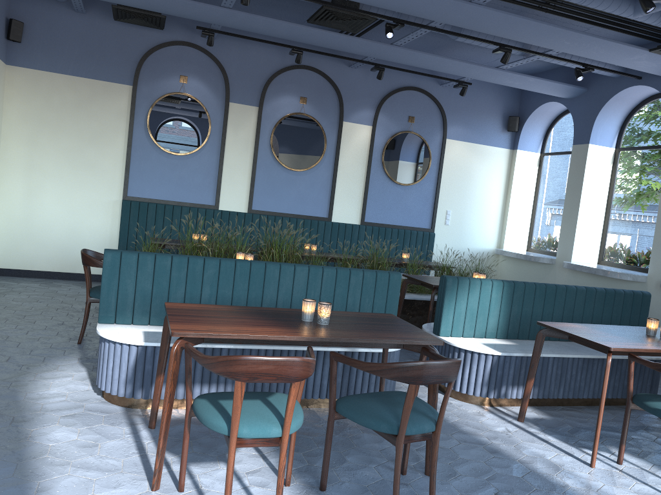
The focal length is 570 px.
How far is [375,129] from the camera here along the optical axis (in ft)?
28.9

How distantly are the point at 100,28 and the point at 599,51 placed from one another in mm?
6093

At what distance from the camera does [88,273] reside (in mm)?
4802

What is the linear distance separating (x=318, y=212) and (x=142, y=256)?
4978 millimetres

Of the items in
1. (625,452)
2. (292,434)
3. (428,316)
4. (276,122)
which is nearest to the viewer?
(292,434)

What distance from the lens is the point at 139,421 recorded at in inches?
135

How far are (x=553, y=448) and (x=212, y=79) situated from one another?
21.0 ft

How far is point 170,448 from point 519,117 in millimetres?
8176

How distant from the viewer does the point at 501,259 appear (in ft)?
31.8

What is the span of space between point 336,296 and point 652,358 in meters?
2.79

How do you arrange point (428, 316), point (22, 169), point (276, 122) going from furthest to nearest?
point (276, 122)
point (22, 169)
point (428, 316)

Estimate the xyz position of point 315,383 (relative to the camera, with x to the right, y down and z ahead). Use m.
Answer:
(-0.10, 0.94, 3.94)

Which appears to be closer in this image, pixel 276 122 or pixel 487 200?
pixel 276 122

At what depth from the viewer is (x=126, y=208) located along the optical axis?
25.4ft

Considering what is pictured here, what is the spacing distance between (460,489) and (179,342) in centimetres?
168

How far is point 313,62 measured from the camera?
8417mm

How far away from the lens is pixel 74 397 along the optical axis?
3.68m

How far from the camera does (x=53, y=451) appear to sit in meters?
2.94

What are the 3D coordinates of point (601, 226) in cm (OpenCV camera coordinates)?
(393, -30, 828)

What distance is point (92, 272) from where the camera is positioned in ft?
25.5

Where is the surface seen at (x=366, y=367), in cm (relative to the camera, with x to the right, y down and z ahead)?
(17, 55, 262)

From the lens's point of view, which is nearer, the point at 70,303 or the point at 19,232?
the point at 70,303

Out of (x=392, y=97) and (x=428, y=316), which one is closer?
(x=428, y=316)
